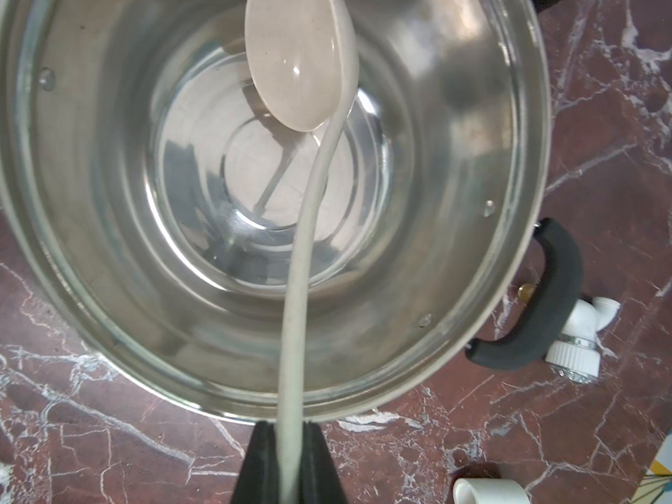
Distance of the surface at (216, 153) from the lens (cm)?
24.5 cm.

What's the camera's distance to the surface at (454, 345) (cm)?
18.4 cm.

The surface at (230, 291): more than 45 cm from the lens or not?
Nope.

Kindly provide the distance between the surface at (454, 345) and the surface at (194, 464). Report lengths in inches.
9.4 in.

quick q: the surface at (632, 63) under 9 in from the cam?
Nope.

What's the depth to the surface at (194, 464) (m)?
0.265 m.

